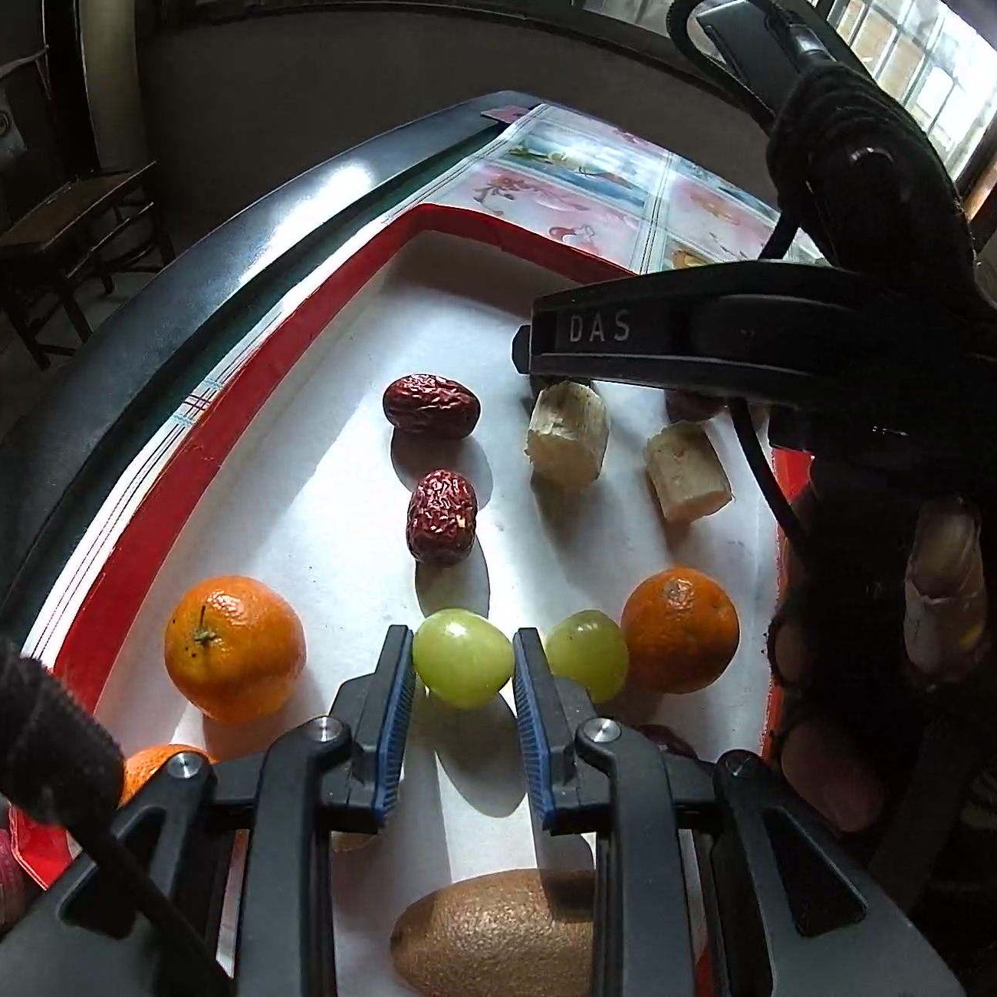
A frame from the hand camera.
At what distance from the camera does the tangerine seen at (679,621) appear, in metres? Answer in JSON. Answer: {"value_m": 0.114}
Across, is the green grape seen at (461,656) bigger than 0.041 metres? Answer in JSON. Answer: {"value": false}
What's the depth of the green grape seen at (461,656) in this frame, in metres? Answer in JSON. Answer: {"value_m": 0.110}
